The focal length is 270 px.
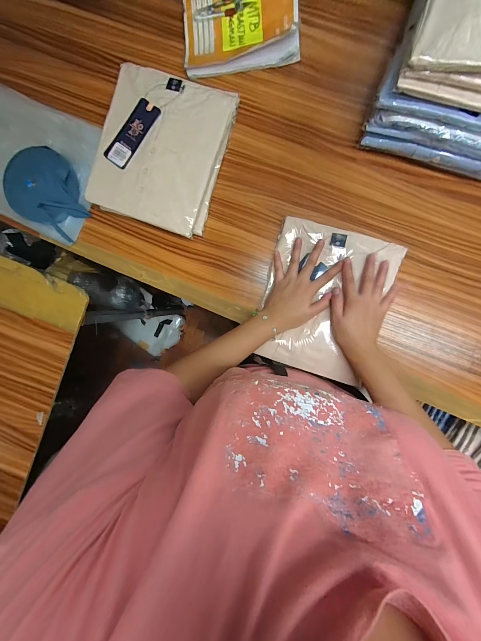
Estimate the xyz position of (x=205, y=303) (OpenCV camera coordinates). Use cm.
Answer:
(-6.6, -3.3, 52.2)

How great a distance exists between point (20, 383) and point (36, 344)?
0.097 m

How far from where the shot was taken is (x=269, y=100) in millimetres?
499

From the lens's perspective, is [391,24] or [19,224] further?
[19,224]

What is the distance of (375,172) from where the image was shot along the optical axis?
49.1 centimetres

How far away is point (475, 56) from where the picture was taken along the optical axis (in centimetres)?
31.6

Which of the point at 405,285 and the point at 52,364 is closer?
the point at 405,285

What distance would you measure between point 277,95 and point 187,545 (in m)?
0.640

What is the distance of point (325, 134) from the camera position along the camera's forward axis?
1.637ft

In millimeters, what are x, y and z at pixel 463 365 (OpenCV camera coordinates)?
(394, 79, 484)

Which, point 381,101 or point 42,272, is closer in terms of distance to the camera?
point 381,101

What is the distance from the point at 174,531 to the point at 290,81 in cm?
65.9

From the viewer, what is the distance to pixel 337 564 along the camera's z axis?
0.148 meters

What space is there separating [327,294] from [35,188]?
57.2cm

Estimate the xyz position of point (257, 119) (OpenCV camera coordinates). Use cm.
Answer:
(3.1, -36.6, 50.0)

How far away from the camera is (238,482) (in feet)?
0.600

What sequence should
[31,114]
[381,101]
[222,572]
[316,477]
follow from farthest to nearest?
1. [31,114]
2. [381,101]
3. [316,477]
4. [222,572]

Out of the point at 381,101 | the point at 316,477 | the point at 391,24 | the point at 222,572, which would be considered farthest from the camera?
the point at 391,24

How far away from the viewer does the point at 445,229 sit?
48.0cm

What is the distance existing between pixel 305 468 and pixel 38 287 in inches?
24.22

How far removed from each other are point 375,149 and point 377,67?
143 mm

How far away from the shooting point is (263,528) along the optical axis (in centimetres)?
16.2

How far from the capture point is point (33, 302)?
1.879 feet
